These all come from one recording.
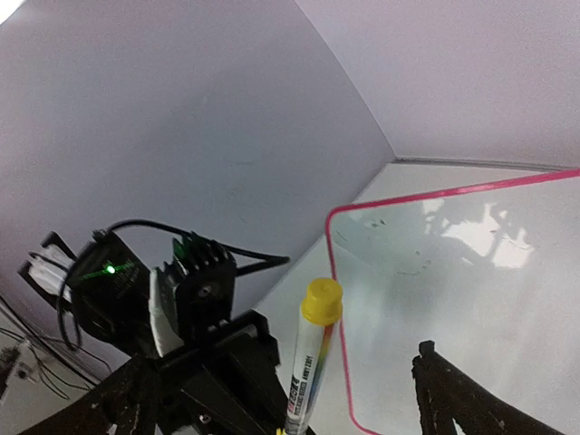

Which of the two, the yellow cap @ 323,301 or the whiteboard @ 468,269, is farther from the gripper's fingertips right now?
the whiteboard
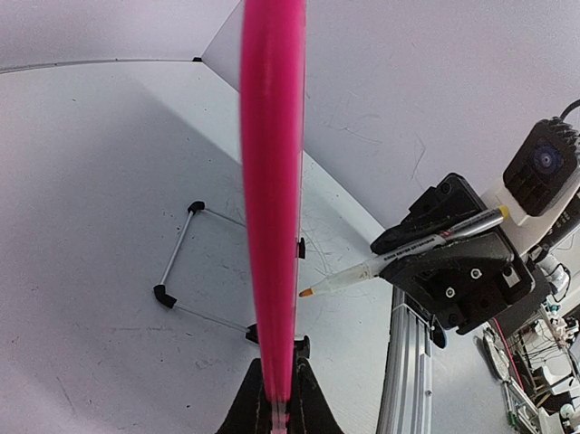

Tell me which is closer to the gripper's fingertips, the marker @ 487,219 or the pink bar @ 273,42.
the pink bar
